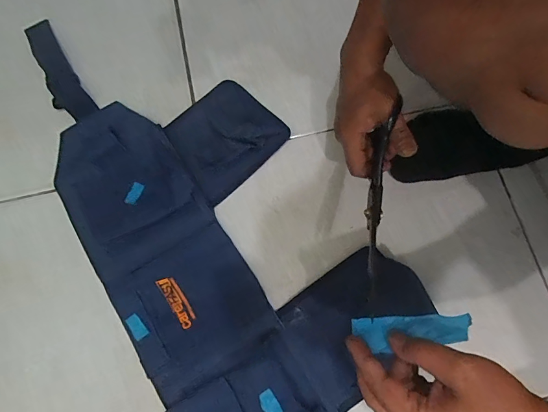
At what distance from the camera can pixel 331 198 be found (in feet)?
1.620

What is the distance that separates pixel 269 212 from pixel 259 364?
0.624 feet

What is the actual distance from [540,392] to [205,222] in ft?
1.497

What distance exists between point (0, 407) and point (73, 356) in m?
0.084

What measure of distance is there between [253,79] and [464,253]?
38.8 cm

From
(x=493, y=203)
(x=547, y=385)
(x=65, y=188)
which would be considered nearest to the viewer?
(x=547, y=385)

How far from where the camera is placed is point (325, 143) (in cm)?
51.3

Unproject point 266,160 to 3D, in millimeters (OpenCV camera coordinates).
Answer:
(-10, -63, 512)

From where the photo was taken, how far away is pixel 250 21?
0.582m

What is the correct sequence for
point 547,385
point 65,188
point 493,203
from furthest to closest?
point 65,188 > point 493,203 > point 547,385

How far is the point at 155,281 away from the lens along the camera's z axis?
47.0cm

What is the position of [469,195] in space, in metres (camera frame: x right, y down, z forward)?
(0.272, -0.014, 0.481)

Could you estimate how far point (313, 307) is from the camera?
447 millimetres

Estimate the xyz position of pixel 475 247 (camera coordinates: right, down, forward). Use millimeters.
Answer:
(268, 56, 458)

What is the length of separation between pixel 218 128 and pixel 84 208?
0.208 meters

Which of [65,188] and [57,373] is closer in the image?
[57,373]

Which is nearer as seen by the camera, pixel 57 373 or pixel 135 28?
pixel 57 373

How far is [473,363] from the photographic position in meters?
0.247

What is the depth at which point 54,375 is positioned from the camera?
446 millimetres

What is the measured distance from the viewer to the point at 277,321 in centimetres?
45.0

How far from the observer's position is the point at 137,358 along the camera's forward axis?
0.448 metres

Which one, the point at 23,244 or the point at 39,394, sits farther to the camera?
the point at 23,244

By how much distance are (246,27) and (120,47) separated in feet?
0.621
